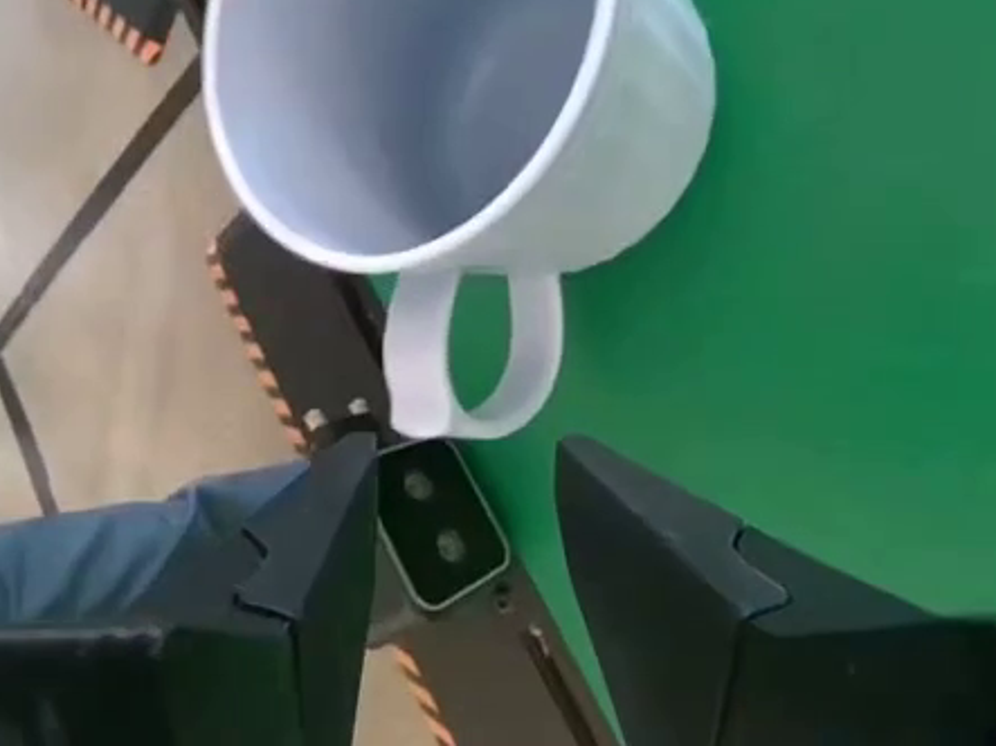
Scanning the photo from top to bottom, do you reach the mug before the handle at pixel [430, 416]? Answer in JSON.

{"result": "yes"}

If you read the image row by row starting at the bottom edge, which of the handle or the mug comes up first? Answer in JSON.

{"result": "the handle"}

